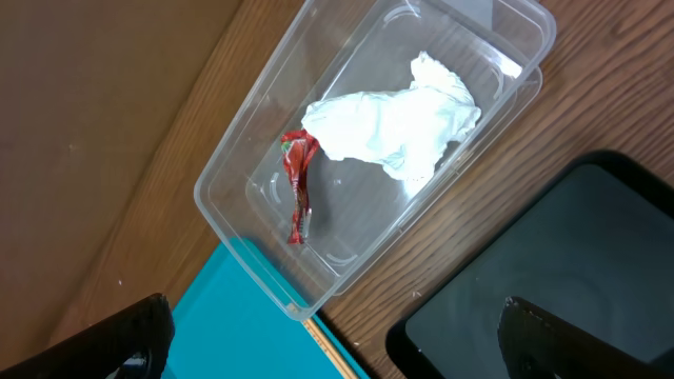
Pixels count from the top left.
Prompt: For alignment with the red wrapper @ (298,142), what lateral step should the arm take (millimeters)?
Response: left 43 millimeters

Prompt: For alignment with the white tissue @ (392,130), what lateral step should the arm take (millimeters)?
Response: right 55 millimeters

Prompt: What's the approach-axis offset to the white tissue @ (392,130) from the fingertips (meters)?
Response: 0.258 meters

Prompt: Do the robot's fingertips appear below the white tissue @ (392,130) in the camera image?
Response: yes

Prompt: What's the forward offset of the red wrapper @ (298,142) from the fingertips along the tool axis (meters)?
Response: 0.312 meters

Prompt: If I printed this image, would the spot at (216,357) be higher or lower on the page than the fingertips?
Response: lower

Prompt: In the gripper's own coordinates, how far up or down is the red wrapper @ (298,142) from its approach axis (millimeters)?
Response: down 46 millimeters

